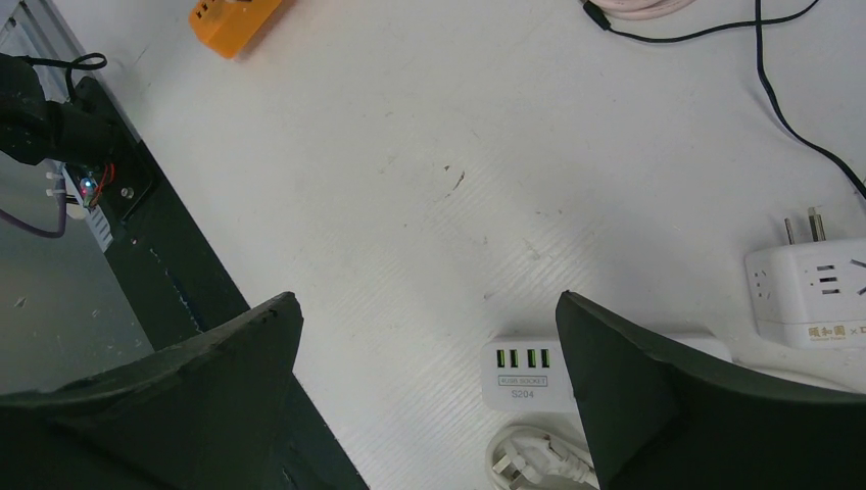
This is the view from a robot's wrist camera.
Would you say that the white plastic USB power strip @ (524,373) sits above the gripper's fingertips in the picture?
No.

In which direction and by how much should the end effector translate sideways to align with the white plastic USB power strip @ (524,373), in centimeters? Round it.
Right: 6 centimetres.

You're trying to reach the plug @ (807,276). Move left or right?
Right.

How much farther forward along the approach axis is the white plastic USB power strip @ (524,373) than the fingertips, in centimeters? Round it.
5 centimetres.

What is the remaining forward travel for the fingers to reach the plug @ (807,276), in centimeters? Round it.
6 centimetres.

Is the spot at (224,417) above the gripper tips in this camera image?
No.

